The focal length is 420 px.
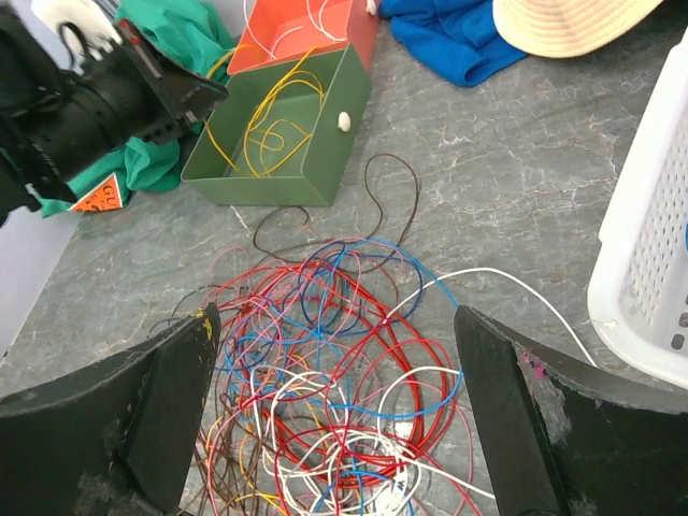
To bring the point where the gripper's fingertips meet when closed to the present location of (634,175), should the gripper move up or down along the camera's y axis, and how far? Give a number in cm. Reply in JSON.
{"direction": "up", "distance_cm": 6.7}

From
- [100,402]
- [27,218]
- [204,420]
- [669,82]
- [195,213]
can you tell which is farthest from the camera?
[27,218]

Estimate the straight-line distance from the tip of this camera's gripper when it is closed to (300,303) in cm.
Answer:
28.1

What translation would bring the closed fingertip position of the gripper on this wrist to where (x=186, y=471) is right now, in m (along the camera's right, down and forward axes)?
(-0.042, 0.039, -0.031)

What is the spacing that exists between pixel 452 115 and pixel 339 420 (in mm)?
330

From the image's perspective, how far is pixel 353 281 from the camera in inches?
16.02

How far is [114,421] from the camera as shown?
8.0 centimetres

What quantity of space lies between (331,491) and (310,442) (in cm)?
4.7

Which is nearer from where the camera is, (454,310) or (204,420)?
(454,310)

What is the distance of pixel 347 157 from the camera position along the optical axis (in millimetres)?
488

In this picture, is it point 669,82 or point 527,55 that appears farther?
point 527,55

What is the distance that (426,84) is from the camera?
49.0 cm

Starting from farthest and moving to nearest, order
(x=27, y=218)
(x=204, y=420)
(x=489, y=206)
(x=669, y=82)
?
(x=27, y=218) → (x=204, y=420) → (x=489, y=206) → (x=669, y=82)

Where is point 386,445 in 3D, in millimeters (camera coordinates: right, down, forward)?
(34, 141, 315)

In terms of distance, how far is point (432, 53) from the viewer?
491 mm

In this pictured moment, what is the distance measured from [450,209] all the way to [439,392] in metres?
0.170

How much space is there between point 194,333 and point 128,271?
0.528m

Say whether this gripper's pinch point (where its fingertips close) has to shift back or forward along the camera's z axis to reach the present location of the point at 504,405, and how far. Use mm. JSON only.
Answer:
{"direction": "back", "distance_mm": 43}

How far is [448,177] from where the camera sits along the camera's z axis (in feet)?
1.369

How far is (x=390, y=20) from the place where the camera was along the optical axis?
575 mm

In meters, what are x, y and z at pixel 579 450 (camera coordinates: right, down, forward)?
(0.042, 0.034, 0.073)

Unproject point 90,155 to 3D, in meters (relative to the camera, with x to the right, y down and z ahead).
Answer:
(-0.199, -0.082, 0.330)

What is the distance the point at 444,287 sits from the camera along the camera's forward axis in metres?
0.367

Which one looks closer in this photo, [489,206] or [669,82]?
[669,82]

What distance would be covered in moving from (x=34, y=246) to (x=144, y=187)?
0.264 m

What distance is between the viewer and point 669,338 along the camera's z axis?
0.275 m

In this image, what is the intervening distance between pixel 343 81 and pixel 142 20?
36.5 centimetres
